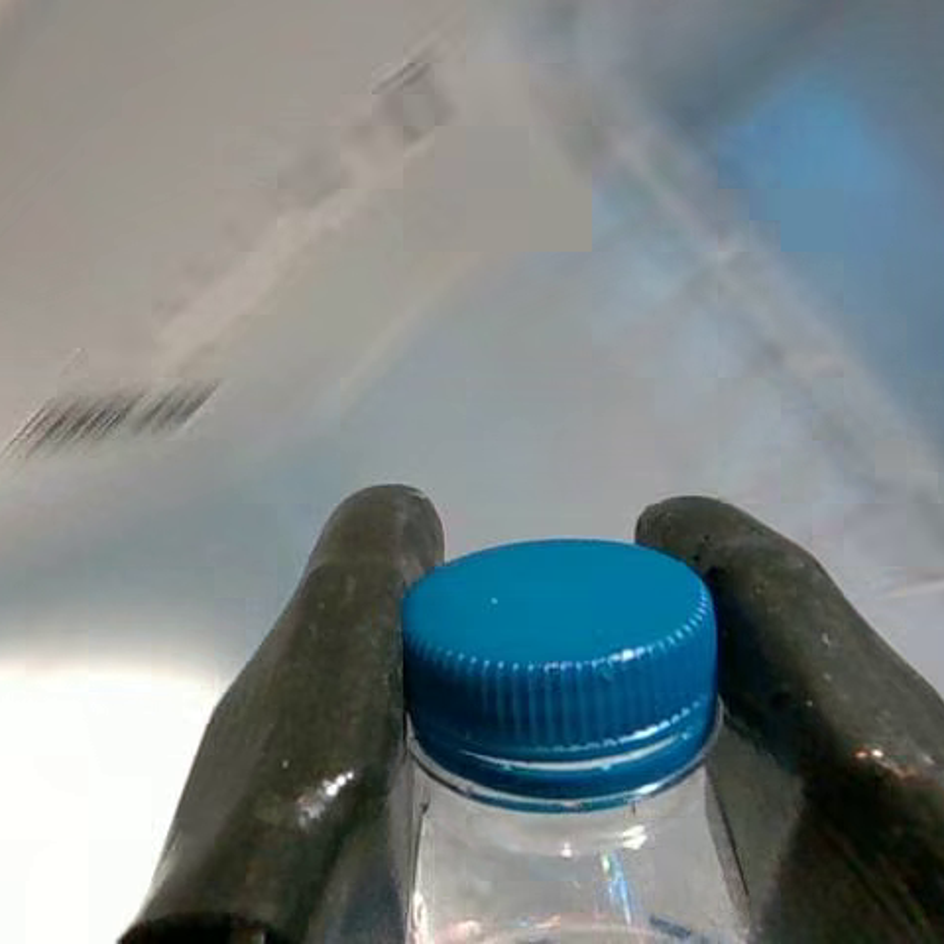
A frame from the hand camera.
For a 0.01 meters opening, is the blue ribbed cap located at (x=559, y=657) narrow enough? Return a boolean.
False
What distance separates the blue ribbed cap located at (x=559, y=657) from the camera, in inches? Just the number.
2.5
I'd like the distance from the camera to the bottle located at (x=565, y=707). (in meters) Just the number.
0.062
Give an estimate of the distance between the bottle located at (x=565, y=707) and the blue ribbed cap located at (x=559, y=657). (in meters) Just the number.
0.004
